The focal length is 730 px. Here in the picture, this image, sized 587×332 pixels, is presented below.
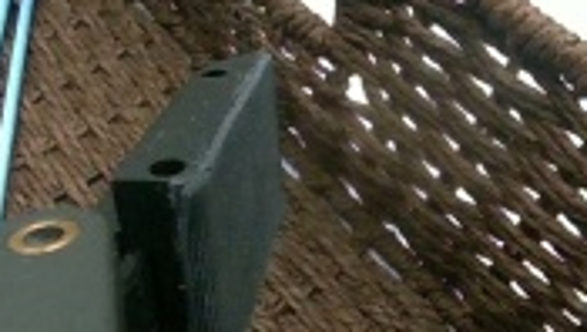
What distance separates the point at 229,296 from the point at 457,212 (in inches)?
4.82

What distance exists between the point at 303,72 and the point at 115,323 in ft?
0.571

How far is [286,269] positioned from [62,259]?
0.557ft

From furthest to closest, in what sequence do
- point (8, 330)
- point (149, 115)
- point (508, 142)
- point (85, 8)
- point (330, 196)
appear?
1. point (85, 8)
2. point (149, 115)
3. point (330, 196)
4. point (508, 142)
5. point (8, 330)

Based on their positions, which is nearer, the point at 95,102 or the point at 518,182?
the point at 518,182

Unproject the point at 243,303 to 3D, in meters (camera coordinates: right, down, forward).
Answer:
(-0.006, 0.018, 0.097)

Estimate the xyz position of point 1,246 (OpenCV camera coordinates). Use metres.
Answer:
(-0.029, 0.008, 0.079)

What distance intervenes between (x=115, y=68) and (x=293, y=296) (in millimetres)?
120

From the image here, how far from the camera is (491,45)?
171mm

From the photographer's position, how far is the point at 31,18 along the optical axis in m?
0.307

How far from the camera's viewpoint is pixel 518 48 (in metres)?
0.162

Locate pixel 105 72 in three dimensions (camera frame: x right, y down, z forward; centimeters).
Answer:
(-7.1, -3.6, 29.4)

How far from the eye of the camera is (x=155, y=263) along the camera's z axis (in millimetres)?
84

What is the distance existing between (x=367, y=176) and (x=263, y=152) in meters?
0.127

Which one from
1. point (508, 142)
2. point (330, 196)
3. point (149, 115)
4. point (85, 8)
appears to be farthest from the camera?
point (85, 8)

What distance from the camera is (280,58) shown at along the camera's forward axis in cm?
24.2

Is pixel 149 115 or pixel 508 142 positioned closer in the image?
pixel 508 142

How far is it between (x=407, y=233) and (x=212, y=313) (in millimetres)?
155

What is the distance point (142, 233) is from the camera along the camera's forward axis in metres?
0.083

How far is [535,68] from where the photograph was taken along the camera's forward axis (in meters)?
0.162

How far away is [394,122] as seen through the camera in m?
0.210

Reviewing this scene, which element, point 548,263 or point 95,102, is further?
point 95,102

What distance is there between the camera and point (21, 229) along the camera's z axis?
82 millimetres
